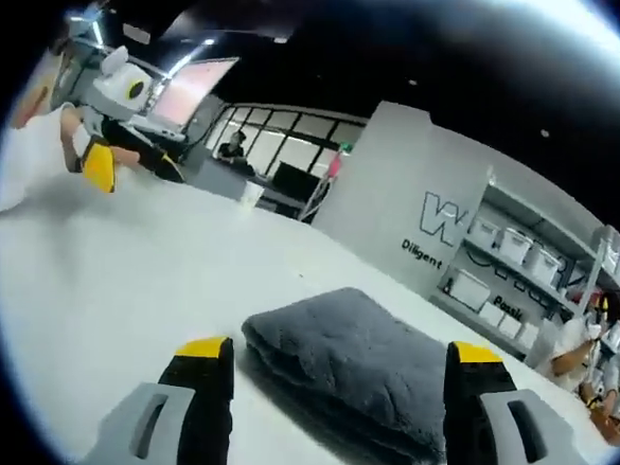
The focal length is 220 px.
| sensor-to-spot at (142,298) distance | 6.1 inches |
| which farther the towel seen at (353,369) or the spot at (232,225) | the spot at (232,225) |
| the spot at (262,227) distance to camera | 25.2 inches |
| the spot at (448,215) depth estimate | 86.2 inches |
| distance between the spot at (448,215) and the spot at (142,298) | 105.3 inches |
